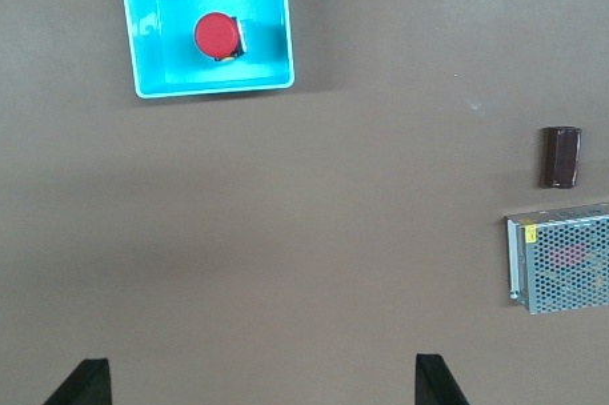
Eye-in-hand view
Q: Do I correct left or right to get aligned with the round red-capped button? Answer in a sentence.
A: Compared with the jaws, the round red-capped button is off to the left.
Q: Relative to the claw's center line in the wrist camera, how far up or down is the round red-capped button? (Unit: cm) Answer in a sentence.
A: In the tool frame, the up-or-down offset from the tool line to the round red-capped button is 15.7 centimeters up.
Q: Depth of the round red-capped button from the viewer? (Unit: cm) Answer in a sentence.
A: The round red-capped button sits 45.0 centimeters from the camera.
